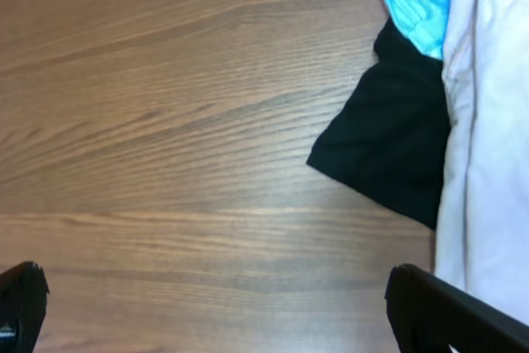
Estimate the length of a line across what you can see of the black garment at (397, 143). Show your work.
Real size ≈ 13.4 cm
Edge pixels: (368, 197), (442, 64)
Size in the image = √((442 − 368)² + (197 − 64)²) = 152 px
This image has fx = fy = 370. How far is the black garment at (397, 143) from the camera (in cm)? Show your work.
Depth = focal length × real size / size in the image = 370 × 13.4 / 152 = 32.6 cm
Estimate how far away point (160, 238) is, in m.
0.434
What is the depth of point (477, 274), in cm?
29.5
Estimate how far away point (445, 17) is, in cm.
31.1
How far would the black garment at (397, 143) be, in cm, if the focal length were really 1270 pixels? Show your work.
Depth = focal length × real size / size in the image = 1270 × 13.4 / 152 = 112.0 cm
